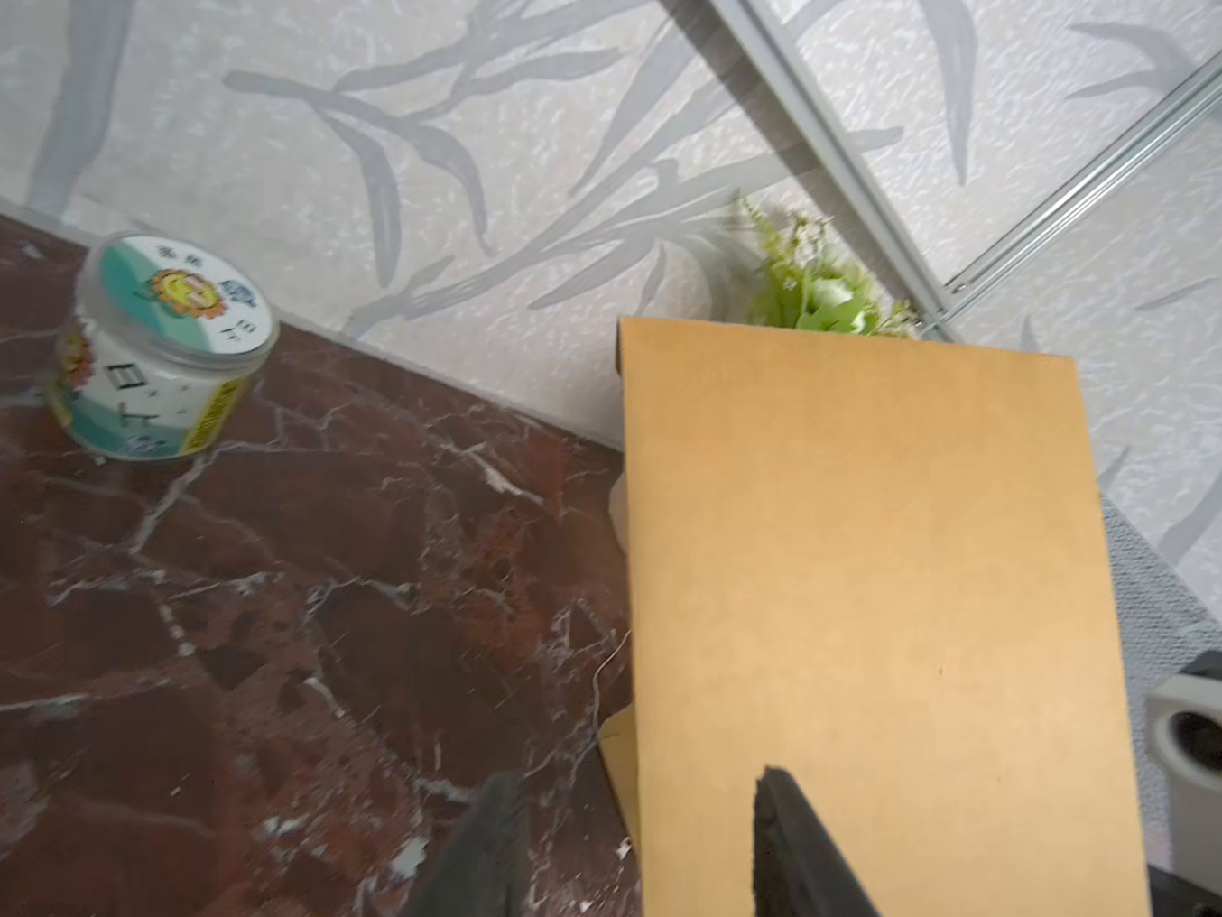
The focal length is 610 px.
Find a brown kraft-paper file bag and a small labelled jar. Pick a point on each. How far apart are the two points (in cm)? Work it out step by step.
Brown kraft-paper file bag: pixel (872, 560), depth ≈ 16.3 cm
Small labelled jar: pixel (168, 338), depth ≈ 29.1 cm
Gap in the image plane ≈ 29.9 cm
Depth gap = 29.1 - 16.3 = 12.8 cm
Distance = sqrt(gap in the image plane^2 + depth gap^2) = sqrt(29.9^2 + 12.8^2) = 32.5 cm
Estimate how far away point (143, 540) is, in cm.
31.3
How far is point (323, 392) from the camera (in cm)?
46.4
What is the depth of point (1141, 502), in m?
0.66
